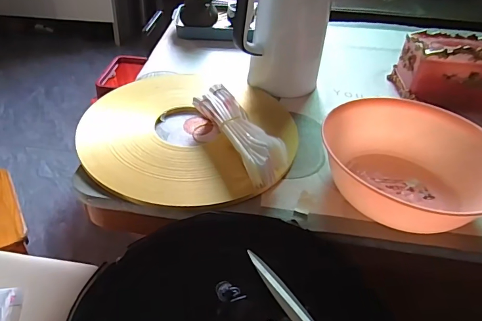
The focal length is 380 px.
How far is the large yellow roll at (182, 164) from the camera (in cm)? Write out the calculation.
Edges: (74, 142), (299, 142)
Real size ≈ 39.9 cm
Size in pixels = 299 − 74 = 225 px
Depth = focal length × real size / size in pixels = 380 × 39.9 / 225 = 67.4 cm
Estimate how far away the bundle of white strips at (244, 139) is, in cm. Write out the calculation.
Edges: (210, 87), (278, 178)
Real size ≈ 18.4 cm
Size in pixels = √((278 − 210)² + (178 − 87)²) = 114 px
Depth = focal length × real size / size in pixels = 380 × 18.4 / 114 = 61.3 cm
